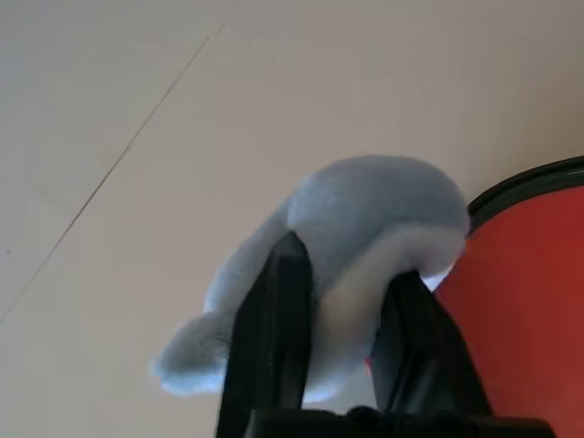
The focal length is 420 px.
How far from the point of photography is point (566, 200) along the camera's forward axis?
0.600 ft

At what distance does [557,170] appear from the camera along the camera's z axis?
0.613 ft

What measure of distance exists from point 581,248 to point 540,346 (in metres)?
0.046

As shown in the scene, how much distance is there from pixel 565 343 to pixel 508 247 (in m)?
0.045

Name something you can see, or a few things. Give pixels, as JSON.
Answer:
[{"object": "pale fluffy ball", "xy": [349, 249]}]

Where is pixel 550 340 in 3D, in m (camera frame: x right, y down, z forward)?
(0.108, 0.051, 0.172)

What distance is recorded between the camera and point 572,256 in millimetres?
177

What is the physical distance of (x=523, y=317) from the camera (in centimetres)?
17.8

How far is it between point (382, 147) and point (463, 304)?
9.7cm

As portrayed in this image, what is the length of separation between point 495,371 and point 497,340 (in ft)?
0.044

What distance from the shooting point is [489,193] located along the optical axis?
7.80 inches

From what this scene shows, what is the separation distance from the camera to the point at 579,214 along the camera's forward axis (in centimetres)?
18.0

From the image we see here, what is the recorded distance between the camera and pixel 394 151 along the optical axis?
0.764 ft

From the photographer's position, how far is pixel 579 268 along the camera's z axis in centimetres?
17.5

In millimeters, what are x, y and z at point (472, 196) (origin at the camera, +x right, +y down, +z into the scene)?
(90, -11, 207)
